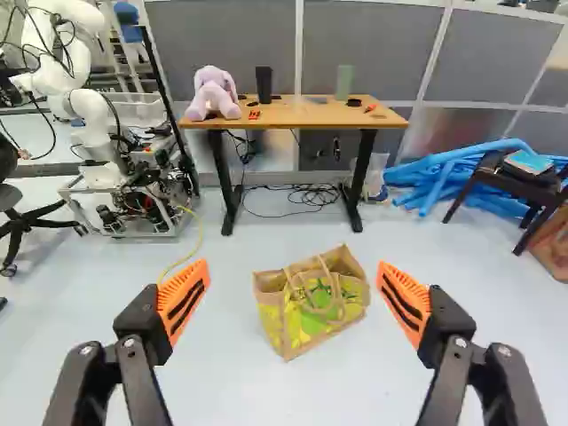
<question>I need to know: is pixel <241, 287> nearer the camera than the lilac plush toy is? Yes or no? If something is missing from the image, reply 'None'.</question>
<answer>No</answer>
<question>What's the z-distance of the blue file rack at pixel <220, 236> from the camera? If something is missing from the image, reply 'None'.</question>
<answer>None</answer>
<question>Range to pixel <505, 370>?</question>
<answer>0.090 metres</answer>
<question>Is a dark cup in the frame? Yes or no?</question>
<answer>Yes</answer>
<question>distance from camera to pixel <525, 115>?</question>
<answer>1.565 metres</answer>
<question>Give the pixel coordinates of the pale floor. If something is missing from the image, reply 'None'.</question>
<answer><226, 382></answer>
